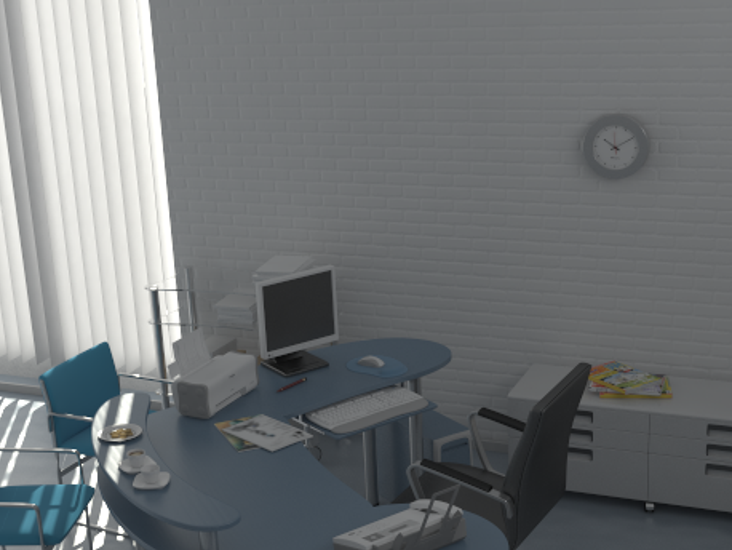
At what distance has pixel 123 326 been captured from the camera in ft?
25.1

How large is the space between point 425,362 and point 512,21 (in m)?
1.54

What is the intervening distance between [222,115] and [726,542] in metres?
3.07

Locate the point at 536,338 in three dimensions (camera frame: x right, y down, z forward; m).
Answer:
(0.79, 0.30, 6.70)

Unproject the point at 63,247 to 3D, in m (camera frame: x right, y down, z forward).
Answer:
(-1.67, -0.16, 7.76)

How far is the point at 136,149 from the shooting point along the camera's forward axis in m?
7.28

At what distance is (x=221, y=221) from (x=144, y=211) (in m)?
0.49

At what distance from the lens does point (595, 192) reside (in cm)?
639

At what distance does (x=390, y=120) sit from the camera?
6660mm

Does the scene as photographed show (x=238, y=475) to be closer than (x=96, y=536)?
Yes

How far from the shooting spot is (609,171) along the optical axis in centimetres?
629

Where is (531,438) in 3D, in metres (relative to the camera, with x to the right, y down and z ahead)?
(0.57, 0.57, 4.98)

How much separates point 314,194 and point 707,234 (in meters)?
1.84

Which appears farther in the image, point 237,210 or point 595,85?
point 237,210

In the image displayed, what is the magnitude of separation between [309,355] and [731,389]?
5.99 ft

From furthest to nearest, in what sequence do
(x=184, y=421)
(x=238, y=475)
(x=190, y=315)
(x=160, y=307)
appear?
(x=160, y=307) → (x=190, y=315) → (x=184, y=421) → (x=238, y=475)

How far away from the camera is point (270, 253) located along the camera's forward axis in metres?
7.10

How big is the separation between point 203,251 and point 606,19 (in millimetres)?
2330

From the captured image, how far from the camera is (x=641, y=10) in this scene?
6.10 metres

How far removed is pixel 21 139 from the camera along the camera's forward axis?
302 inches

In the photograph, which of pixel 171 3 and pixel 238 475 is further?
pixel 171 3

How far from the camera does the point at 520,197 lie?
6.53 m

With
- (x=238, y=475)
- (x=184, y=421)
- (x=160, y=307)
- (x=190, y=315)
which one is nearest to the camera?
(x=238, y=475)
